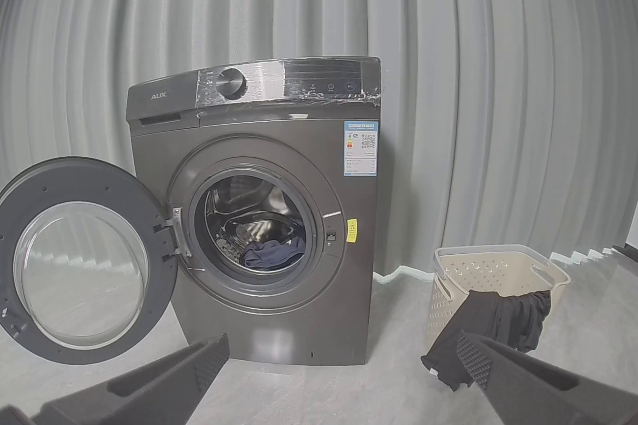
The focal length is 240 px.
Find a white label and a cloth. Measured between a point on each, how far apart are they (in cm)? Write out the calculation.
White label: at (361, 135), depth ≈ 46.7 cm
Cloth: at (511, 322), depth ≈ 47.4 cm
Difference across the image ≈ 55.4 cm
Depth difference = 47.4 - 46.7 = 0.7 cm
Straight-line distance = sqrt(difference across the image^2 + depth difference^2) = sqrt(55.4^2 + 0.7^2) = 55.4 cm
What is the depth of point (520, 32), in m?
0.798
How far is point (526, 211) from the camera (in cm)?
111.5
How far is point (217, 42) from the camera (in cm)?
83.6
